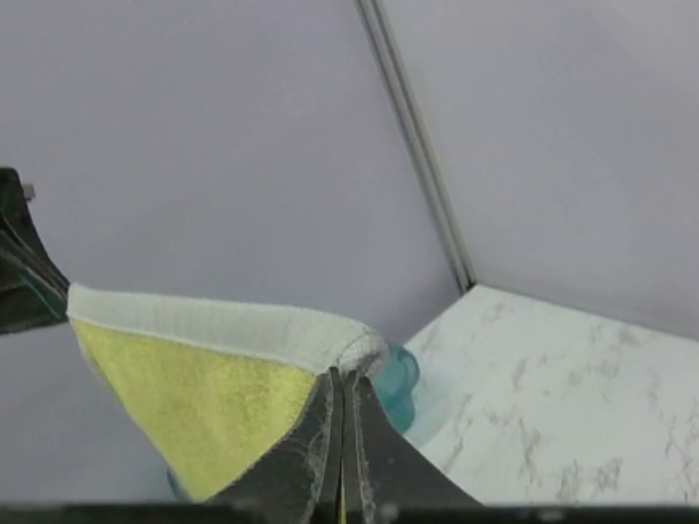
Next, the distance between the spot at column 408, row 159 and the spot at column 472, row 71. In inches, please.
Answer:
8.5in
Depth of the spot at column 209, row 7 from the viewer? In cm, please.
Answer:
86.0cm
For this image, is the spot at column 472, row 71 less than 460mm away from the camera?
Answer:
nope
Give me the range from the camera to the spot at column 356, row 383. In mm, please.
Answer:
136mm
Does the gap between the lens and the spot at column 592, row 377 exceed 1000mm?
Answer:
nope
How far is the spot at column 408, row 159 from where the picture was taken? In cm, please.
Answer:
108.3cm
